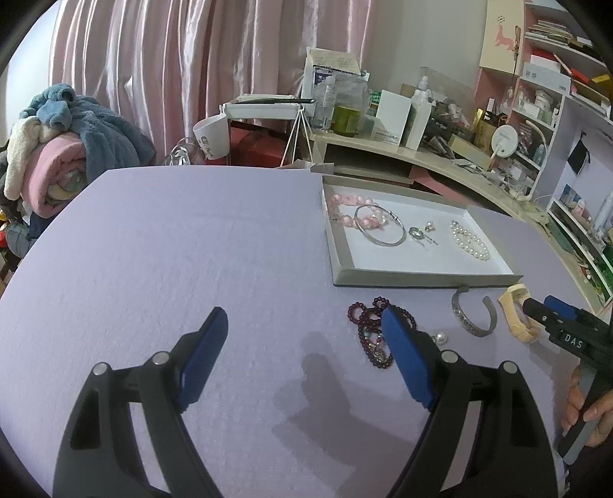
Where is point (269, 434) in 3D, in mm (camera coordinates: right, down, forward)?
(-24, 121, 119)

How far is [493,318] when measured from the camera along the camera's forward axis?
20.8cm

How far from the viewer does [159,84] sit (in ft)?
2.17

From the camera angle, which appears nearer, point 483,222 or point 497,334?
point 497,334

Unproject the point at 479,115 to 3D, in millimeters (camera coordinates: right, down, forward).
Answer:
(941, -730, 852)

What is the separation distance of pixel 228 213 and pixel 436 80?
1.17 metres

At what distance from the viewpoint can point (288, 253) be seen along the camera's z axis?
0.25 meters

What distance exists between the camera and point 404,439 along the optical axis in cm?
11.9

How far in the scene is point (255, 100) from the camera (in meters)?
0.59

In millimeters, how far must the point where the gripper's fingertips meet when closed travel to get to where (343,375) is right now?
72

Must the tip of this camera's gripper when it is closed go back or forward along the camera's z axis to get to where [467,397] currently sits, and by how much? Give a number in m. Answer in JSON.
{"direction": "back", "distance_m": 0.081}

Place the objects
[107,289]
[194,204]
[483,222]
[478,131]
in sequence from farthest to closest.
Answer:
[478,131] → [483,222] → [194,204] → [107,289]

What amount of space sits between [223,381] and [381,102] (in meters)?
0.84

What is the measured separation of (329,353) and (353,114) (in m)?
0.70

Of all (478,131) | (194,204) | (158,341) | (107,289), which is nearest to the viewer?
(158,341)

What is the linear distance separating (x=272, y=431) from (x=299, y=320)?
95 millimetres

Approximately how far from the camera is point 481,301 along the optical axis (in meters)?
0.23

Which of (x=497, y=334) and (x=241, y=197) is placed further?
(x=241, y=197)

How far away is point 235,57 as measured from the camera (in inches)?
27.34

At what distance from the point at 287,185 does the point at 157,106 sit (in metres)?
0.89

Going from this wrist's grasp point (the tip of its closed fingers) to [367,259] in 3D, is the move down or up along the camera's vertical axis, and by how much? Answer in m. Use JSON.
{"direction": "up", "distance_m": 0.025}

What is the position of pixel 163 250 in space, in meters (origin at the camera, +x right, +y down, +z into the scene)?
(-0.156, 0.000, 0.225)

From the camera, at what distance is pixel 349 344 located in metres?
0.18

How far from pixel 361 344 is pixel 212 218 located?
0.725 feet

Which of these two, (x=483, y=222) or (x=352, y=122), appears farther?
(x=352, y=122)

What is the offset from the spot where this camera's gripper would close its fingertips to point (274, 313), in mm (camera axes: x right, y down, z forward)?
(-26, 18, 62)

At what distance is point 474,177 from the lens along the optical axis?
701 mm
